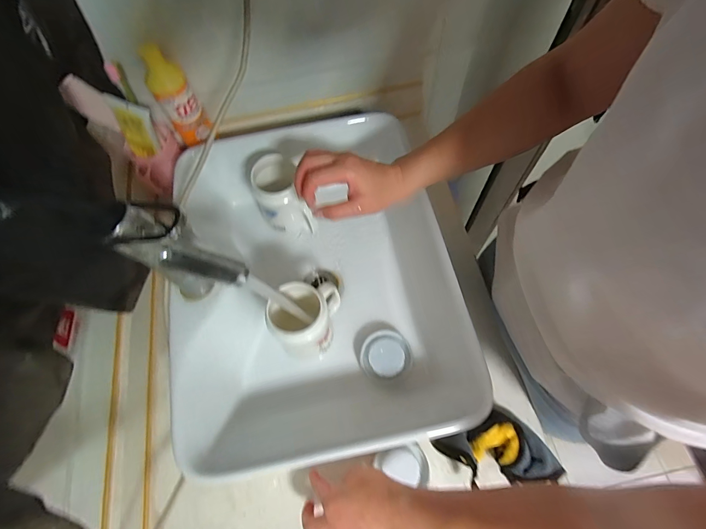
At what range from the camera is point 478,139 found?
0.404m

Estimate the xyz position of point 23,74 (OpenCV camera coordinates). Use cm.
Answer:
(-36.8, -21.2, 39.4)

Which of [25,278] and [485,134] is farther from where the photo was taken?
[485,134]

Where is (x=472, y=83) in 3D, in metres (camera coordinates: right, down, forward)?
(0.276, -0.419, 0.814)

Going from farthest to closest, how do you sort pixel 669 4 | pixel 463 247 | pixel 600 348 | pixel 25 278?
pixel 463 247 → pixel 25 278 → pixel 600 348 → pixel 669 4

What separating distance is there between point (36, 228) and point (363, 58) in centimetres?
56.0

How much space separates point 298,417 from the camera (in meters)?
0.474

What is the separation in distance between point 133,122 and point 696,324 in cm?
64.4

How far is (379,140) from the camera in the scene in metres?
0.611

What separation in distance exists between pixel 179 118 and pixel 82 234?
29.4 centimetres

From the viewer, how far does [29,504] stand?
286 millimetres

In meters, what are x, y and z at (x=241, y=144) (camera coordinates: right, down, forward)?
(-0.178, -0.193, 0.565)

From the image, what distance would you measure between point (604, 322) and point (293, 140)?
49.2 cm

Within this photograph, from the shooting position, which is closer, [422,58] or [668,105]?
[668,105]

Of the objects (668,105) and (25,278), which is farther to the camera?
(25,278)

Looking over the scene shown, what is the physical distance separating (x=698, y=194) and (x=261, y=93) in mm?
645

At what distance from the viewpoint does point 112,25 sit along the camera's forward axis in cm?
58.8

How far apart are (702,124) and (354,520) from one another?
44.1 centimetres

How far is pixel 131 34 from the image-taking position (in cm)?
61.0

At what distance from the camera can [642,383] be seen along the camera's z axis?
0.271 m

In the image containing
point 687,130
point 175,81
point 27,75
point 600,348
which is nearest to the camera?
point 687,130

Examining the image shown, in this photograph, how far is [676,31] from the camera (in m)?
0.204

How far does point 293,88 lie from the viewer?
65.5cm
